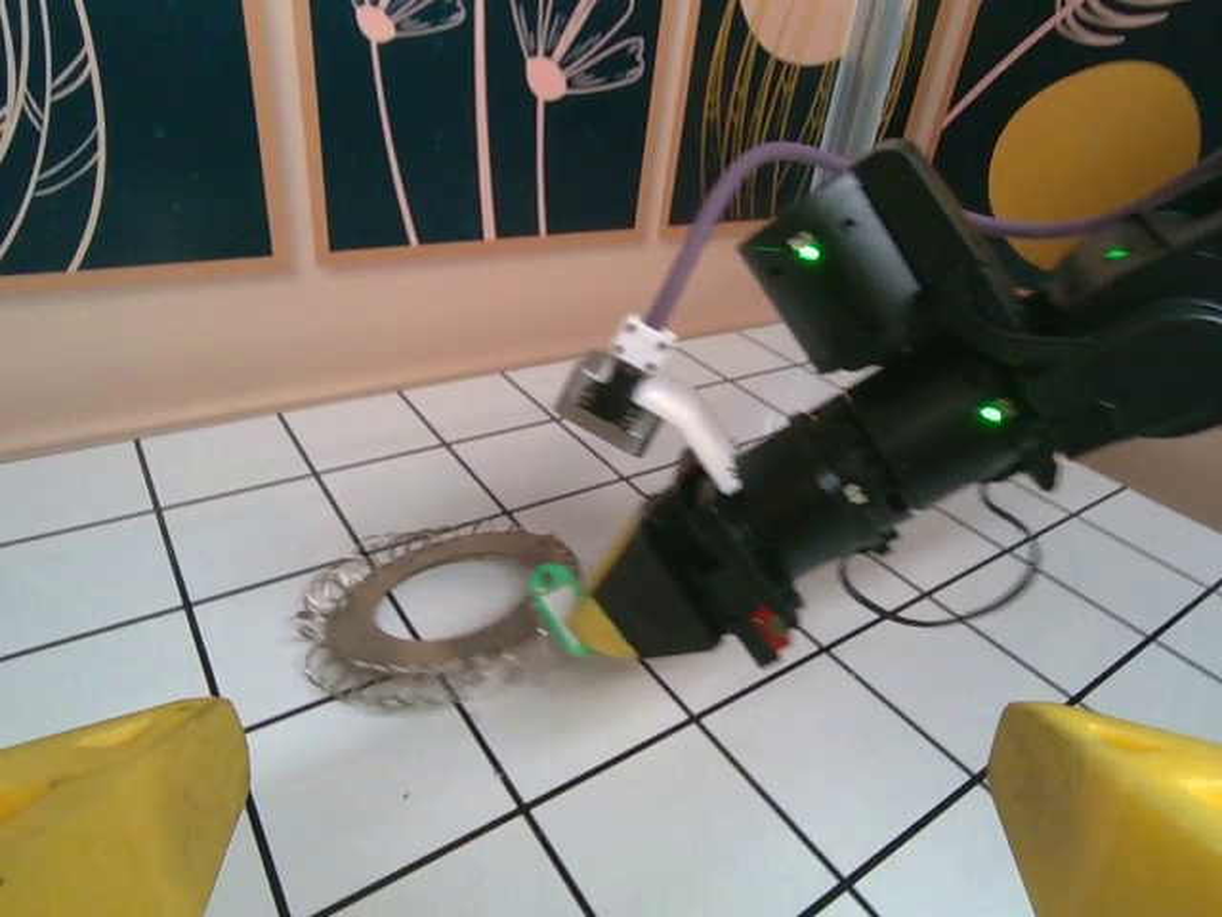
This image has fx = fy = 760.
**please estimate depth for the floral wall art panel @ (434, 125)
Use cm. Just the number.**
60.7

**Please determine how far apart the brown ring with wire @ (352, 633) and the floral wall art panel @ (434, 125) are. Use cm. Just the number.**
41.6

